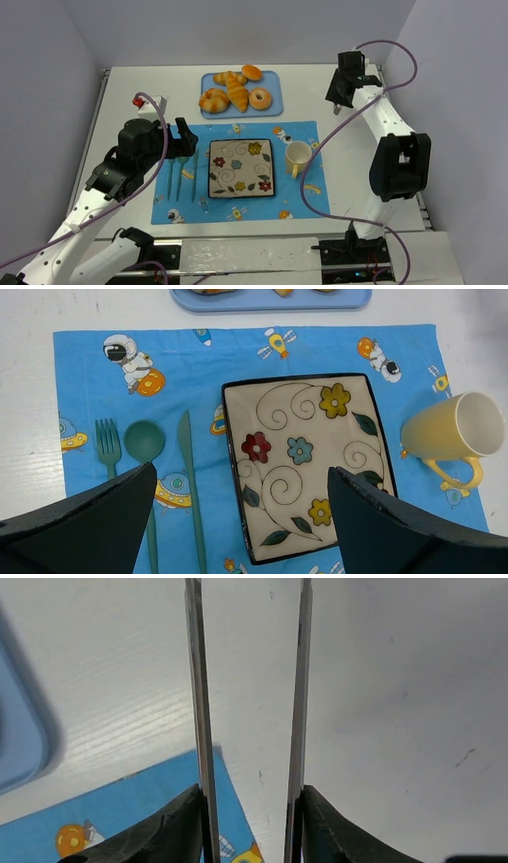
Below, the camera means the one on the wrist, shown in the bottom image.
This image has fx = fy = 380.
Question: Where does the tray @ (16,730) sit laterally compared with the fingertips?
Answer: left 19.5 cm

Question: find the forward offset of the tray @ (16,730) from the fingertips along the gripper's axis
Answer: approximately 11.7 cm

